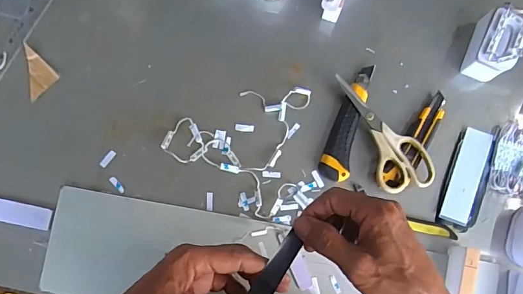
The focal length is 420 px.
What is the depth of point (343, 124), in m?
0.57
